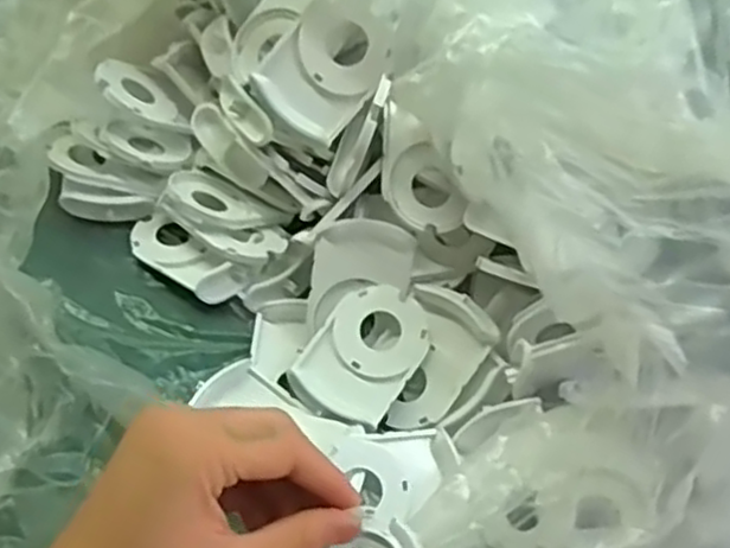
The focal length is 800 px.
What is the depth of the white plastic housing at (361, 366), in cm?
45.9
